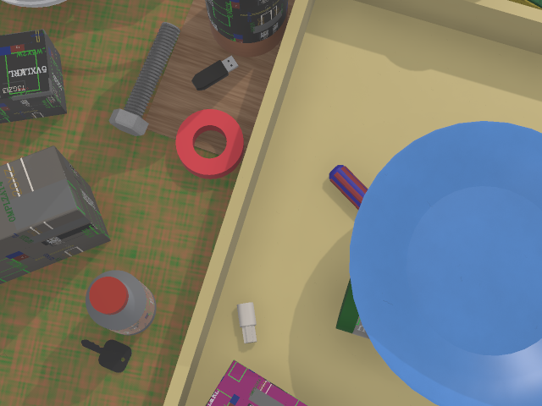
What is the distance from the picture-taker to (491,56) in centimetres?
99.2

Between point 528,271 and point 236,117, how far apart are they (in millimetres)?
306

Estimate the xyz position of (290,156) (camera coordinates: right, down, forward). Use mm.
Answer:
(19, -44, 974)

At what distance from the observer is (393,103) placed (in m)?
0.983

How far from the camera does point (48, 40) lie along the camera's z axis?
0.946m

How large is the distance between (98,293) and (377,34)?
1.234 feet

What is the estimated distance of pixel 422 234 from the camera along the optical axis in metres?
0.888

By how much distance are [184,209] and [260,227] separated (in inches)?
2.93

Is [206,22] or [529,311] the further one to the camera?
[206,22]

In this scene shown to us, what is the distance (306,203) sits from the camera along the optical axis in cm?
96.6

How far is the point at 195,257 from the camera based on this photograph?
96.2cm

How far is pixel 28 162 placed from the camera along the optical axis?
0.813 meters

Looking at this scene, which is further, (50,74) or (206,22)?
(206,22)

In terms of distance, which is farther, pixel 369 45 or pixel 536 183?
pixel 369 45

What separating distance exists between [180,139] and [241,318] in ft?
0.576

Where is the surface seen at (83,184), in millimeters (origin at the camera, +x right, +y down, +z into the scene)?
(-167, -16, 919)

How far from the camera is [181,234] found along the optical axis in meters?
0.966

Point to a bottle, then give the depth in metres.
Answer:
(120,303), 0.830 metres
